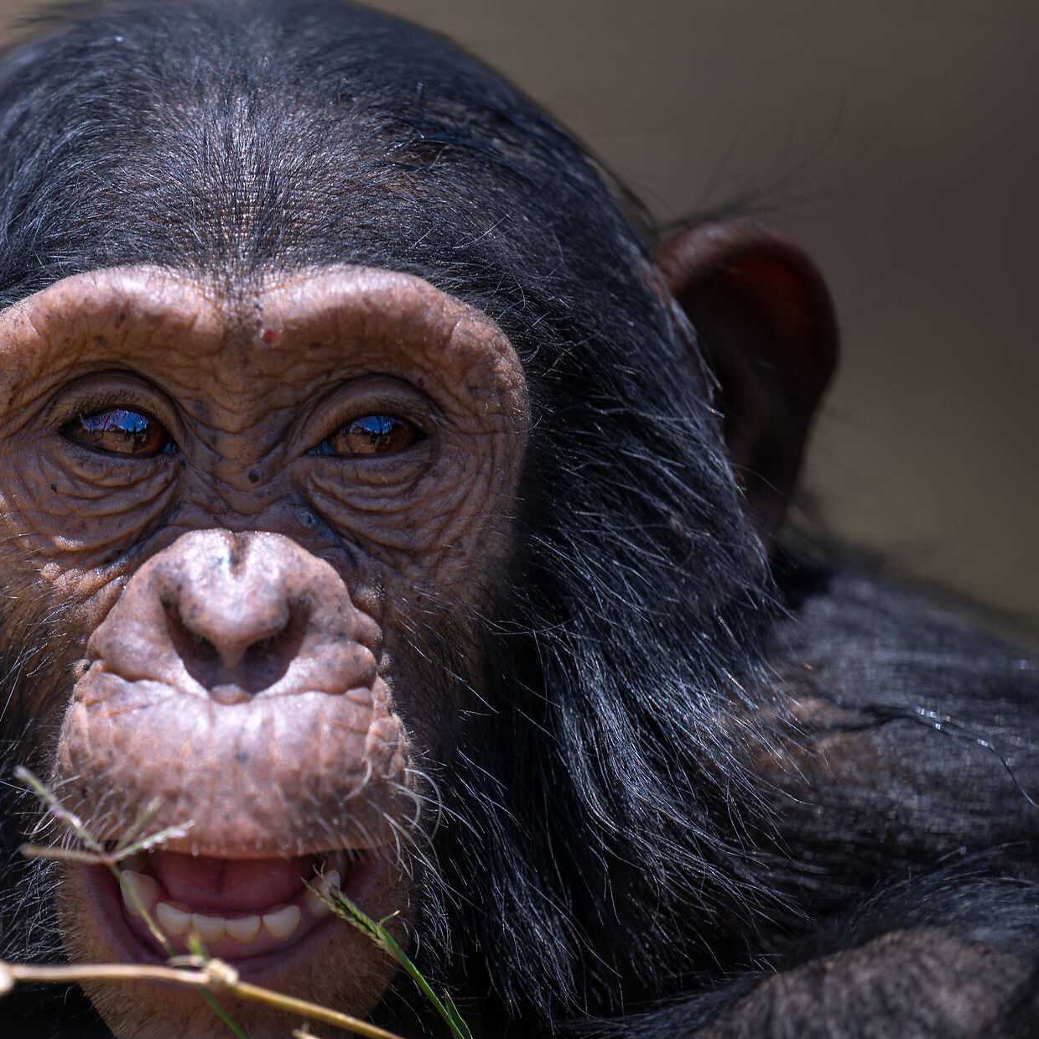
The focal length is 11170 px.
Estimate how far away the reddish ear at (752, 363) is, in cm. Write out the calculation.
Endpoints: (659, 244), (771, 545)
Actual size ≈ 6.0 cm
Size in the image = √((771 − 659)² + (545 − 244)²) = 321 px
Depth = focal length × actual size / size in the image = 11170 × 6.0 / 321 = 208.8 cm
